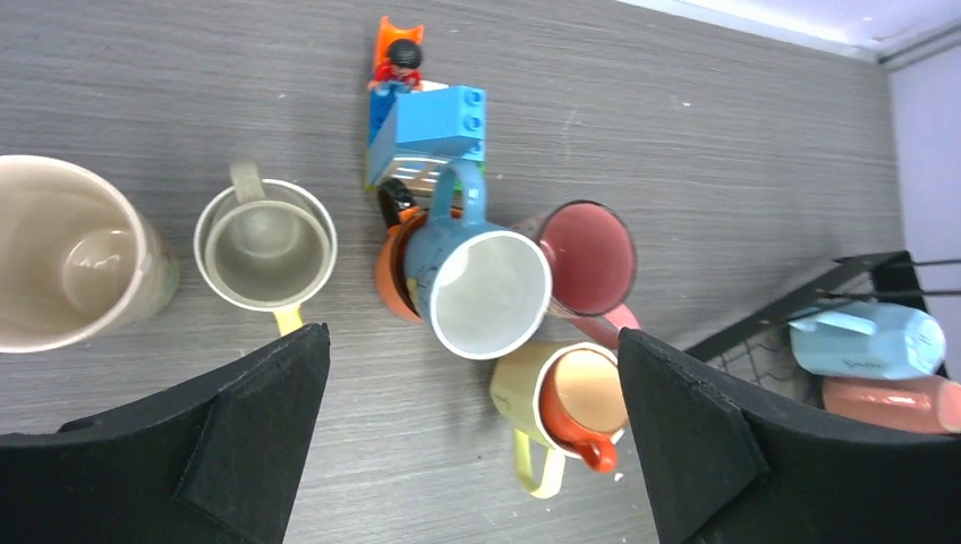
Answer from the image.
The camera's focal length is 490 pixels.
Input: From the camera's view, which side of the pink mug located at (581, 235), right or left, is nearer to the gripper?
Output: Left.
Input: With the picture turned half a revolution, where would the orange mug located at (581, 402) lie relative to the gripper, right or left?
Output: Left.
